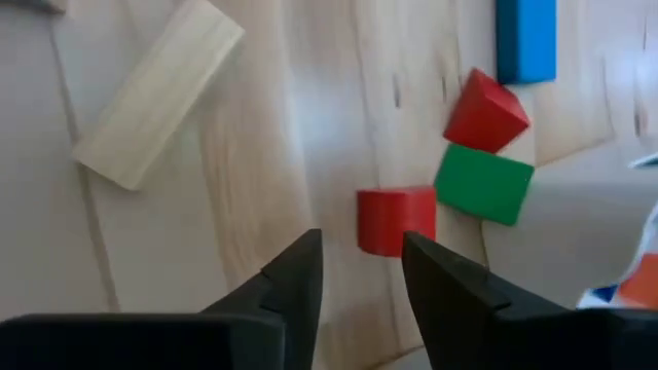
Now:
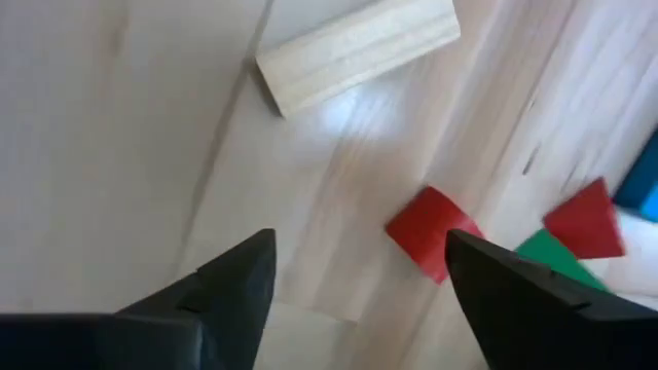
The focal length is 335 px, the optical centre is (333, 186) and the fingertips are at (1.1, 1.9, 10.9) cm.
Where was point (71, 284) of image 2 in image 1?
out of view
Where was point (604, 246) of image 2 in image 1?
[507, 129]
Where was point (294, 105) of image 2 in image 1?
[134, 172]
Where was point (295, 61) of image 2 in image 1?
[108, 136]
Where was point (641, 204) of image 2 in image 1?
[517, 72]
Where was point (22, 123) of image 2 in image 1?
out of view
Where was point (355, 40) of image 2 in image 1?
[149, 90]
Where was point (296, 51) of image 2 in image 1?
[102, 130]
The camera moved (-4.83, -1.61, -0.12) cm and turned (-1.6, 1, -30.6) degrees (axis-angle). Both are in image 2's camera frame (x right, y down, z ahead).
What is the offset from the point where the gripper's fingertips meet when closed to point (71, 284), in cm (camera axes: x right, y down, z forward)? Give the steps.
Same point in image 1: out of view, so can't triangulate
Depth: about 13.3 cm
Right of the camera: about -10.6 cm
Down from the camera: about 3.9 cm
From the fingertips = (right, down, depth) - fingertips = (-10.6, 3.9, 13.3) - (1.1, 1.9, 10.9) = (-11.7, 2.0, 2.4) cm
Between the fingers? no
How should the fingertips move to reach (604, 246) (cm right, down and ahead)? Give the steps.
Same point in image 1: (507, 129)
Lens distortion: small
With the camera's turn undone = (507, 129) rotated by (1.6, -1, 30.6) degrees = (507, 215)
Shift in x = 507 - 604 = -97 px
Pixels from centre = 507 - 333 = 174 px
Depth = (focal length * move right - pixels from centre * move ahead) / shift = (335 * (-4.83) - 174 * (-0.12)) / (-97) = (-1618.05 - (-20.88)) / (-97) = -1597.17 / (-97) = 16.5 cm
Right of the camera: about 13.5 cm
Down from the camera: about 3.0 cm
From the fingertips = (right, down, depth) - fingertips = (13.5, 3.0, 16.5) - (1.1, 1.9, 10.9) = (12.4, 1.1, 5.6) cm
Between the fingers? no
